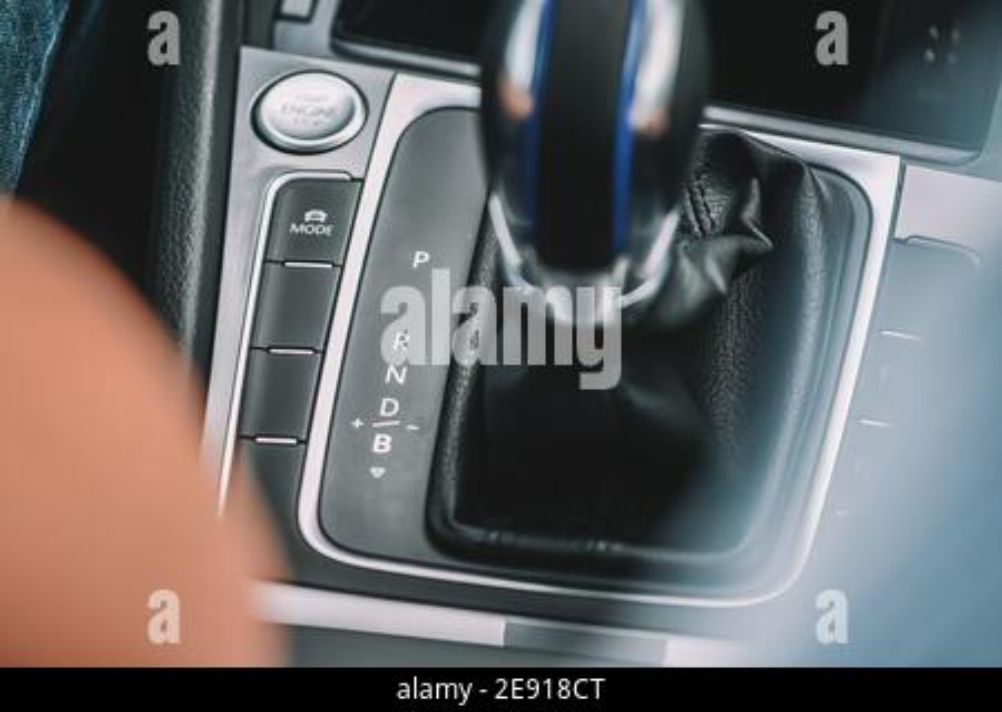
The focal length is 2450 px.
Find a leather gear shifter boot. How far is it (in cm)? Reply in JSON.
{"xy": [673, 394], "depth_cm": 64.6}
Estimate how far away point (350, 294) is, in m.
0.684
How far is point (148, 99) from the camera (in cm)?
76.3
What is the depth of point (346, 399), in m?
0.671
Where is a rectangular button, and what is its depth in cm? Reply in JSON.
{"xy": [277, 479], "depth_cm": 66.6}
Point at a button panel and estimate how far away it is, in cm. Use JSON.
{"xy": [292, 321], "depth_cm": 68.4}
